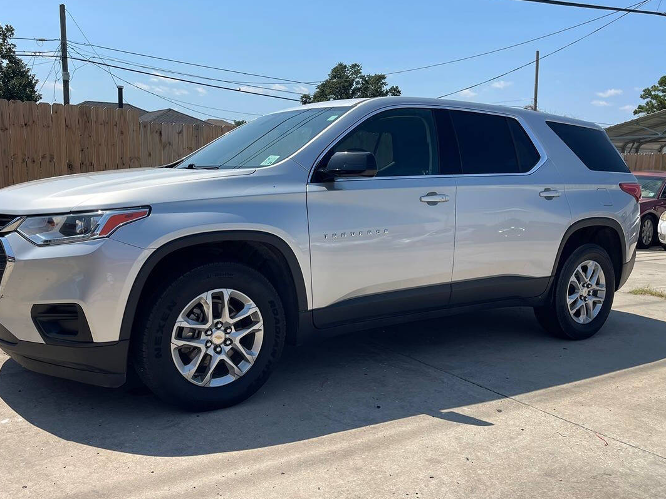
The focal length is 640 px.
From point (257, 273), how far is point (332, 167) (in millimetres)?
811

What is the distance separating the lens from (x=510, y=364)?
506 centimetres

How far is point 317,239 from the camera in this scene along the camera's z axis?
13.3 feet

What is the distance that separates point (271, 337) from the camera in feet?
13.1

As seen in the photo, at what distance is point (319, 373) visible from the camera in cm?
467

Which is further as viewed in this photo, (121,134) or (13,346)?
(121,134)

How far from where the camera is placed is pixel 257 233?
385 centimetres

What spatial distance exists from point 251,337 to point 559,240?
287 centimetres

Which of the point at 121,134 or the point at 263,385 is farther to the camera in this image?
the point at 121,134

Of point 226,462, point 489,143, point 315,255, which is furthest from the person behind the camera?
point 489,143

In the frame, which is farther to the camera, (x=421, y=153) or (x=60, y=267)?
(x=421, y=153)

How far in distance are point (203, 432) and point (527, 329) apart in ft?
11.9

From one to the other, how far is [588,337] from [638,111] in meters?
56.3

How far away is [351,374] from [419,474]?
1.47 metres

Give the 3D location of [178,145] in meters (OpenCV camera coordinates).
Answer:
(-2.30, -1.55, 9.48)

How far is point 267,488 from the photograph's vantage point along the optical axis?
302 cm

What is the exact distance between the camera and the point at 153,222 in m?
3.51

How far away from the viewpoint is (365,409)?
4.01 m

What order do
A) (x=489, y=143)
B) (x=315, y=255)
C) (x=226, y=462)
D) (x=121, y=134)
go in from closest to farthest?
(x=226, y=462)
(x=315, y=255)
(x=489, y=143)
(x=121, y=134)

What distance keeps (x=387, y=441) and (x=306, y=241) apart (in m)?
1.29

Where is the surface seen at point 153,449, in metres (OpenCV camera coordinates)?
(-0.95, 1.06, 3.38)

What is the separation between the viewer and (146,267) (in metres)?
3.49

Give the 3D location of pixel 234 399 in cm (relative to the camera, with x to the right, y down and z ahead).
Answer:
(-60, 91, 390)
